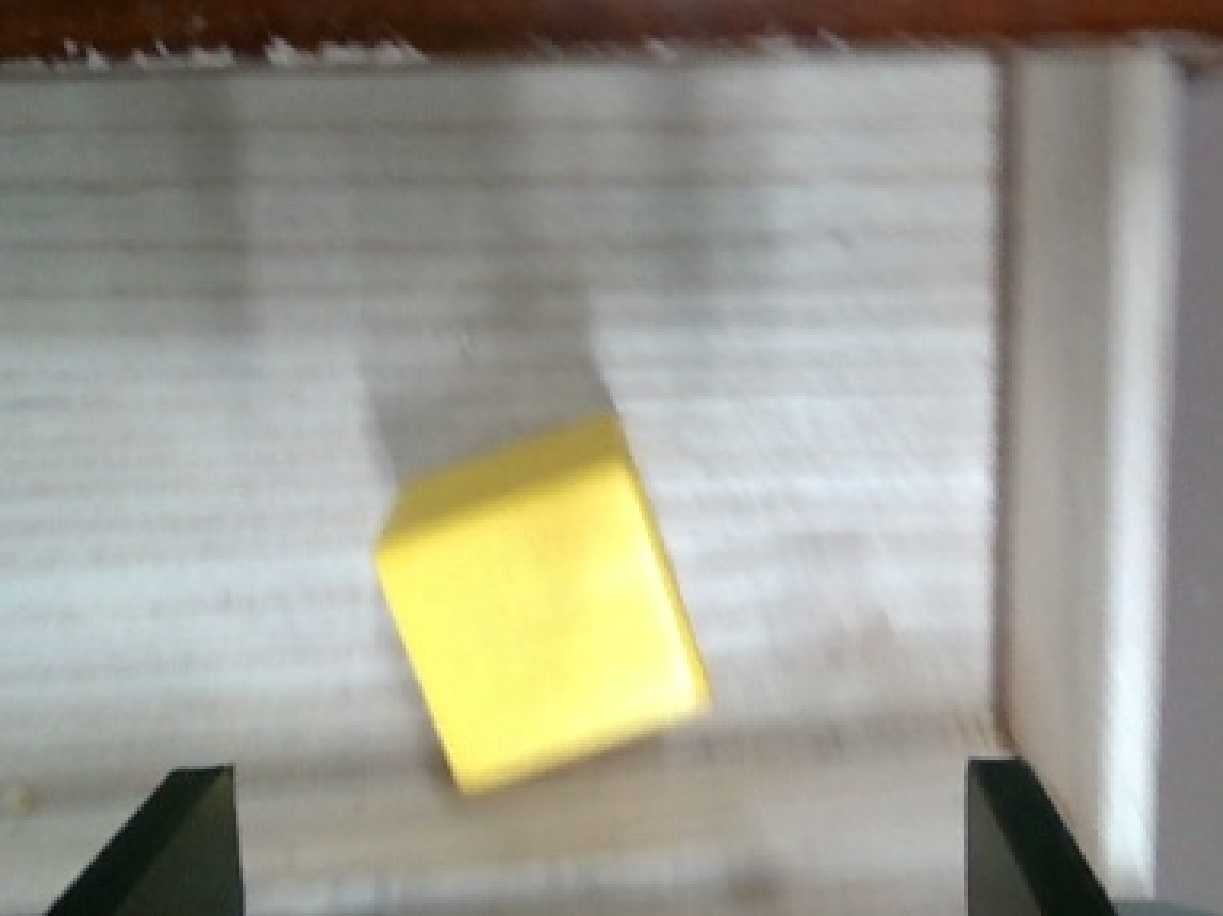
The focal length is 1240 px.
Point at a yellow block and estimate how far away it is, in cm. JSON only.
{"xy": [525, 569], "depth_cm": 23.8}
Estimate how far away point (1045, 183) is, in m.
0.248
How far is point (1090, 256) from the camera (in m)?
0.232
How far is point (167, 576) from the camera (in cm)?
25.9
